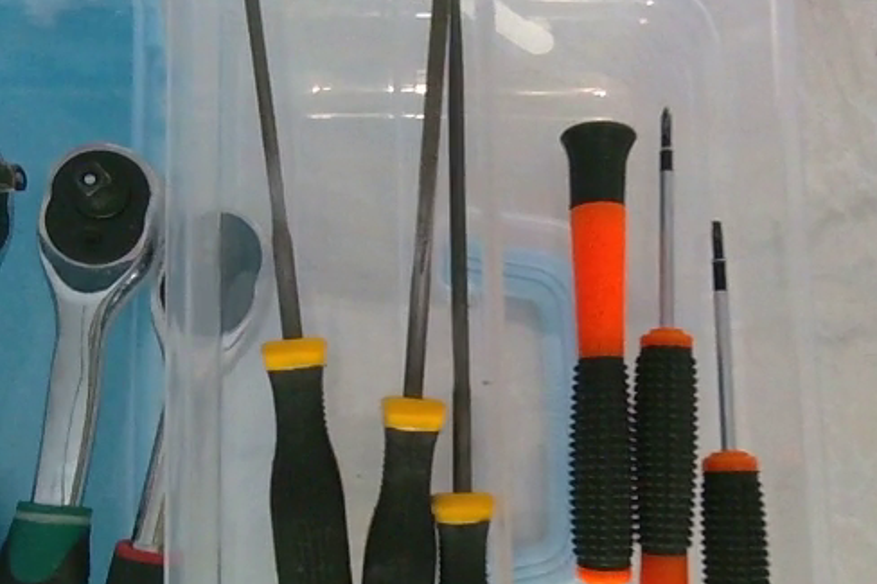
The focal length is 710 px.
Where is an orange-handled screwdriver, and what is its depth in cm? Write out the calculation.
Position in the image: (597, 144)
Edges: (570, 463), (629, 463)
Size in pixels = 629 - 570 = 59 px
Physical size ≈ 1.2 cm
Depth = focal length * physical size / size in pixels = 710 * 1.2 / 59 = 14.4 cm
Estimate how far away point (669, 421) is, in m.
0.15
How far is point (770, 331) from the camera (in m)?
0.27
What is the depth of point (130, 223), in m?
0.17
